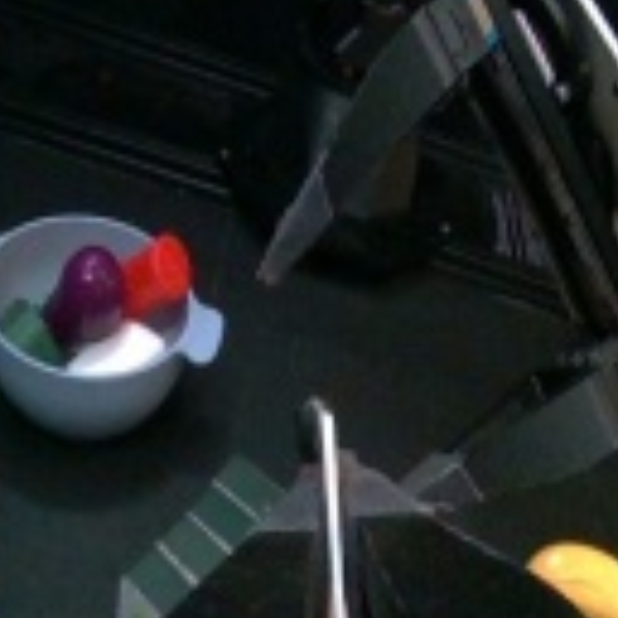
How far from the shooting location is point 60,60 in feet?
2.43

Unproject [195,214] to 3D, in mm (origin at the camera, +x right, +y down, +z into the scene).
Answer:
(-90, -55, 607)

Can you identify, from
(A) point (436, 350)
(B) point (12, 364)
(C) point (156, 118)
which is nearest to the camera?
(B) point (12, 364)

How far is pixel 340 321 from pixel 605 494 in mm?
208

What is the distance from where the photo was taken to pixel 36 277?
1.509 feet

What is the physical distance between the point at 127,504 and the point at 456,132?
21.72 inches

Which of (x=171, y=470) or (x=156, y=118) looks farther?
(x=156, y=118)

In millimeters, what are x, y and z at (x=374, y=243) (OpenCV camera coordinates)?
(52, -38, 604)

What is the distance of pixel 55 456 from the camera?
1.361 feet

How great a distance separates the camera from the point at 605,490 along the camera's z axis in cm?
51.4

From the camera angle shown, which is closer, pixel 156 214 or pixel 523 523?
pixel 523 523

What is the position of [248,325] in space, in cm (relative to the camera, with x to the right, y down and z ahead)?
(-4.2, 0.9, 53.3)

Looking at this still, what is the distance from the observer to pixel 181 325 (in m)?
0.45

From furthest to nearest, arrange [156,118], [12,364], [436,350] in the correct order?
[156,118] → [436,350] → [12,364]

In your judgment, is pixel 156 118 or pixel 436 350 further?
pixel 156 118

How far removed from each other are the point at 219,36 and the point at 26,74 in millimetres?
213

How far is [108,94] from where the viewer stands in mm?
719

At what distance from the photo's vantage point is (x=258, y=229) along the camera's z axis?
2.016 feet

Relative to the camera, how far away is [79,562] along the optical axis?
37.5 centimetres

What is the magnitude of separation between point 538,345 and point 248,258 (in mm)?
238

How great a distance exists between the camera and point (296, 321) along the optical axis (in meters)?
0.55

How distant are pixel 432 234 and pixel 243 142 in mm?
170

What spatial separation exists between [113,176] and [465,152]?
39.2 centimetres
